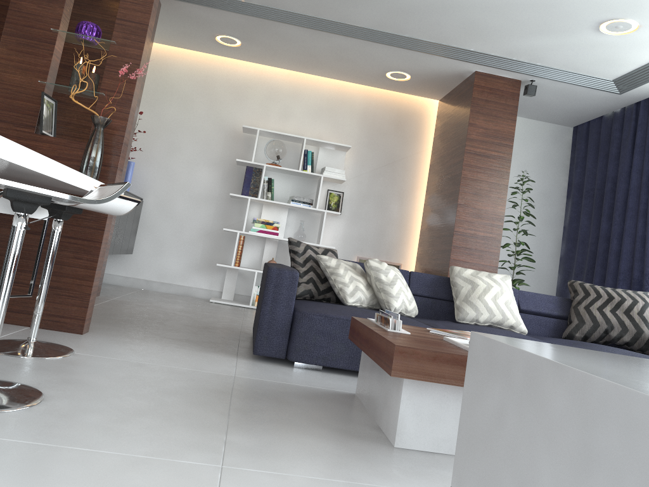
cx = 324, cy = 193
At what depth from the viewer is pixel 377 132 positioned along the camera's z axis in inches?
246

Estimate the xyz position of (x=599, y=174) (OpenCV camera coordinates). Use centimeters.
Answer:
(282, -20, 574)

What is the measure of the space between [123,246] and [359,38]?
9.59 feet

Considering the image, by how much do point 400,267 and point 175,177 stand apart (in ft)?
8.51

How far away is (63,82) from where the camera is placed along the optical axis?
13.8ft

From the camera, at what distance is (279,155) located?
5.79 meters

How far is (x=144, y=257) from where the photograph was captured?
579 centimetres

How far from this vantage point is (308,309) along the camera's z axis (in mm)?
3023

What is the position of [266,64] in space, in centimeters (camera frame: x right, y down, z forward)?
(-62, -138, 603)

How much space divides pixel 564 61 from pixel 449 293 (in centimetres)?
226

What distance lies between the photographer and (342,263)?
366 cm

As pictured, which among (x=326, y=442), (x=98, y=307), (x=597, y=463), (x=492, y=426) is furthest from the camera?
(x=98, y=307)

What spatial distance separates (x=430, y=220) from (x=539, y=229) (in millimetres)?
1398

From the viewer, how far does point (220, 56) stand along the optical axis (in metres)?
6.11

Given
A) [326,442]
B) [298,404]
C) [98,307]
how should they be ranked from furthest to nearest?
[98,307] → [298,404] → [326,442]

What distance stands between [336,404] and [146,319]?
1.89 m

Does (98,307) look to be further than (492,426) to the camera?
Yes

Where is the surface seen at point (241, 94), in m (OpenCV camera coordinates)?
(-0.91, -1.08, 6.10)

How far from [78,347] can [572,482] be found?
8.29 feet

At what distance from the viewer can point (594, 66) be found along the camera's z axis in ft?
15.5

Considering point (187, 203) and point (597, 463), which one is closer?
point (597, 463)

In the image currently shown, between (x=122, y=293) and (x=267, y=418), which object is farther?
(x=122, y=293)

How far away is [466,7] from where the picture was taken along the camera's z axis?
13.4 feet
